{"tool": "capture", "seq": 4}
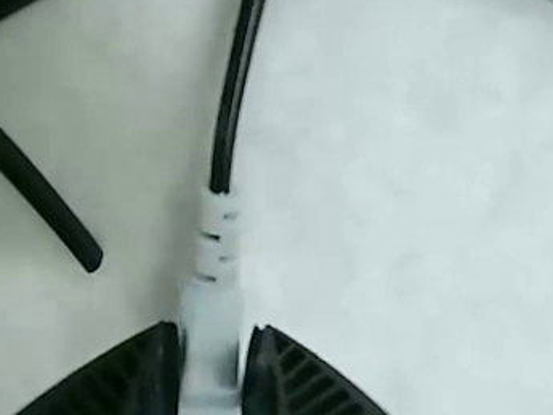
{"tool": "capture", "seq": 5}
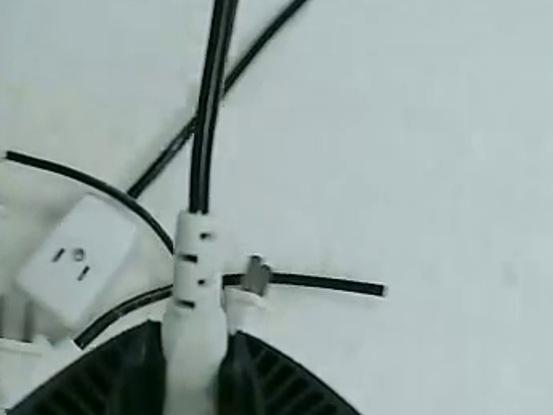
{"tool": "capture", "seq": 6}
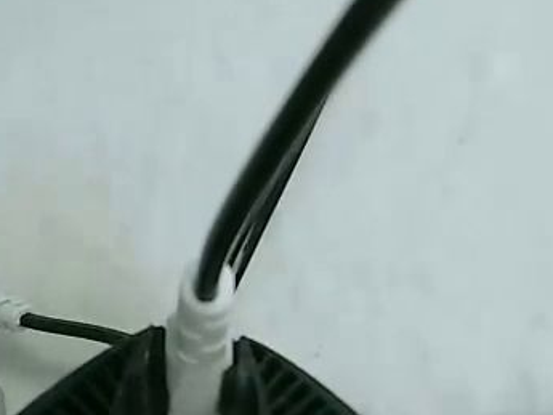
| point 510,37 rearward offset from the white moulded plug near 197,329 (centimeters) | 9.1 |
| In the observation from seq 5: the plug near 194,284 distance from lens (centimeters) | 12.9 |
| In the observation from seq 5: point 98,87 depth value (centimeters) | 31.4 |
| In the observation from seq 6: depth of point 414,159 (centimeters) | 20.2 |
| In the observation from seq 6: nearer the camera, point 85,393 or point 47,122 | point 85,393 |
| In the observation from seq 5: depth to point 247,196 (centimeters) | 30.4 |
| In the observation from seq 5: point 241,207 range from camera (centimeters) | 30.2 |
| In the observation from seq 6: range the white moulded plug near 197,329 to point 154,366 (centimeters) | 1.5 |
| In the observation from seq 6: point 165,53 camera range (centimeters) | 23.2 |
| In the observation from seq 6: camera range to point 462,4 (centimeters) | 21.9 |
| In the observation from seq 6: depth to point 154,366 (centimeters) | 12.9 |
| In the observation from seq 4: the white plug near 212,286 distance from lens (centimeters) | 12.1 |
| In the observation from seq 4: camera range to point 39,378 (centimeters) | 14.0 |
